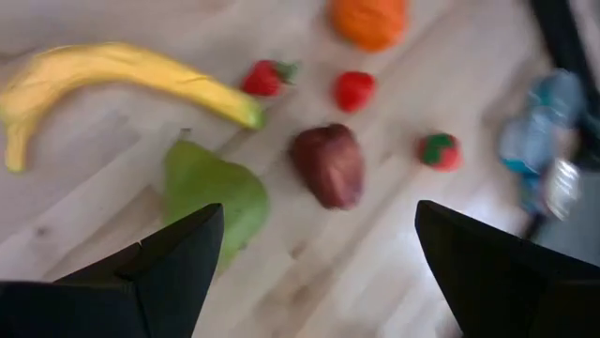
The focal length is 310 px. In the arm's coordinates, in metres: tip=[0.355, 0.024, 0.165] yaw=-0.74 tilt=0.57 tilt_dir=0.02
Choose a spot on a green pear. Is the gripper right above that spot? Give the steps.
Green pear: pixel (211, 193)
Where the gripper would land: (244, 197)
Gap right in the picture ≈ -0.021 m
Gap up in the picture ≈ 0.002 m
Picture right, in the arm's axes = (cos(yaw), sin(yaw)) = (cos(-0.74), sin(-0.74)) = (0.738, -0.674)
Picture up, in the arm's axes = (-sin(yaw), cos(yaw)) = (0.674, 0.738)
Move = gap right · picture right + gap up · picture up = -0.021 · (0.738, -0.674) + 0.002 · (0.674, 0.738) = (-0.014, 0.016) m
New position = tip + move = (0.355, 0.024) + (-0.014, 0.016) = (0.341, 0.040) m
Distance to move = √((-0.014)² + 0.016²) = 0.021 m
Lined up (within 0.02 m)? 0.021 ≥ 0.02, so no
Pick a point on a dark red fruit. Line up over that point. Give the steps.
Dark red fruit: pixel (327, 164)
Where the gripper would land: (244, 197)
Gap right in the picture ≈ 0.070 m
Gap up in the picture ≈ 0.024 m
Picture right, in the arm's axes = (cos(yaw), sin(yaw)) = (cos(-0.74), sin(-0.74)) = (0.738, -0.674)
Picture up, in the arm's axes = (-sin(yaw), cos(yaw)) = (0.674, 0.738)
Move = gap right · picture right + gap up · picture up = 0.070 · (0.738, -0.674) + 0.024 · (0.674, 0.738) = (0.068, -0.029) m
New position = tip + move = (0.355, 0.024) + (0.068, -0.029) = (0.423, -0.005) m
Distance to move = √(0.068² + (-0.029)²) = 0.074 m
Lined up before the move (within 0.02 m)? 0.074 ≥ 0.02, so no
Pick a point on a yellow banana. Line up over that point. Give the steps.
Yellow banana: pixel (122, 72)
Where the gripper would land: (244, 197)
Gap right in the picture ≈ -0.078 m
Gap up in the picture ≈ 0.084 m
Picture right, in the arm's axes = (cos(yaw), sin(yaw)) = (cos(-0.74), sin(-0.74)) = (0.738, -0.674)
Picture up, in the arm's axes = (-sin(yaw), cos(yaw)) = (0.674, 0.738)
Move = gap right · picture right + gap up · picture up = -0.078 · (0.738, -0.674) + 0.084 · (0.674, 0.738) = (-0.001, 0.115) m
New position = tip + move = (0.355, 0.024) + (-0.001, 0.115) = (0.354, 0.139) m
Distance to move = √((-0.001)² + 0.115²) = 0.115 m
Lined up before the move (within 0.02 m)? 0.115 ≥ 0.02, so no
